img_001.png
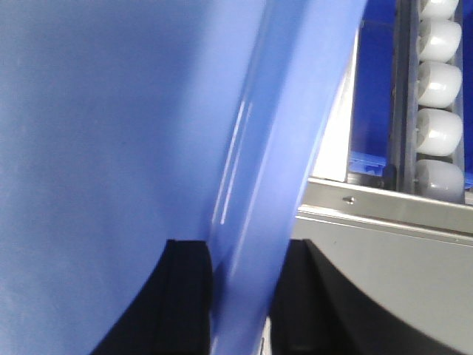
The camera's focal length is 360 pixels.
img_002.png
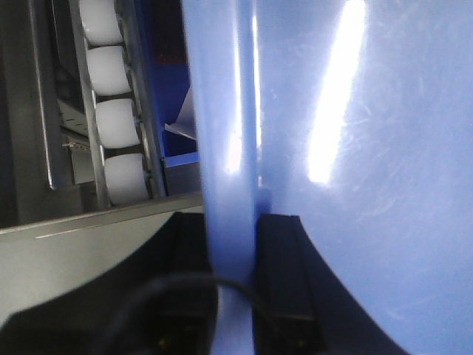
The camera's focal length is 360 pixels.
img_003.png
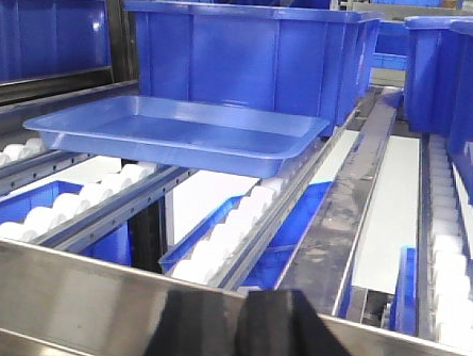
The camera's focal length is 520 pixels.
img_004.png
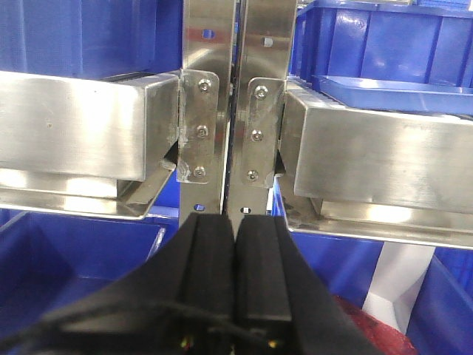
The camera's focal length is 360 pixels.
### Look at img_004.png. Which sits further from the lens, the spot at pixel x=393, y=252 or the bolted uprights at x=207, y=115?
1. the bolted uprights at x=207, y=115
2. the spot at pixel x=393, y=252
2

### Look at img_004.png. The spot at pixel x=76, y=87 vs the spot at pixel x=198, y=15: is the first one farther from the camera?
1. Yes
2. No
2

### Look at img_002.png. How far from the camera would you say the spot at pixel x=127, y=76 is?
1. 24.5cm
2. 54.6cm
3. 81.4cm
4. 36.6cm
1

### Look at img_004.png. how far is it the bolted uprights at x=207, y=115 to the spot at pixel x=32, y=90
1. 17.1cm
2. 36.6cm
1

